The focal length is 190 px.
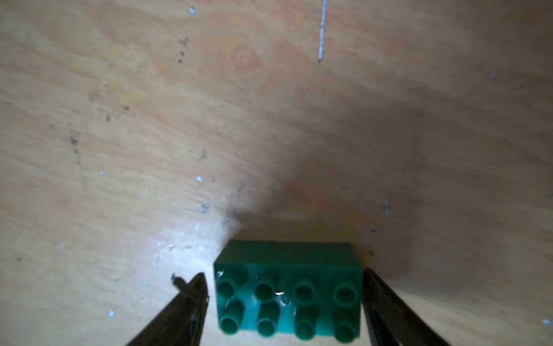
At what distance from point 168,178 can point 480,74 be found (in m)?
0.144

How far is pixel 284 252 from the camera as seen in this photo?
8.7cm

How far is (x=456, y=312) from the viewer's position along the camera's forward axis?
92 millimetres

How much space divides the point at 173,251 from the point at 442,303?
0.136 m

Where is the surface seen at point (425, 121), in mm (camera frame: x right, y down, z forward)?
(62, -20, 82)

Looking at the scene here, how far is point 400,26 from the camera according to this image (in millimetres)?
77

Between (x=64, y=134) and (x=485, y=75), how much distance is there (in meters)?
0.196

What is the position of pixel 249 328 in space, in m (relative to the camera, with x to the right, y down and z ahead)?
(-0.013, 0.064, 0.085)

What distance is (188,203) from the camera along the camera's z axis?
0.098 m

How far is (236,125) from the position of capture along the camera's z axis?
89mm

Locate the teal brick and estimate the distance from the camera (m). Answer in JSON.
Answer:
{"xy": [287, 299], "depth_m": 0.081}

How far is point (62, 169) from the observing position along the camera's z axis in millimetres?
103

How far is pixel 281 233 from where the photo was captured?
9.5 cm

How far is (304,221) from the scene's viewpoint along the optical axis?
0.093 meters

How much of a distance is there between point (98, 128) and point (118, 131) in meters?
0.011
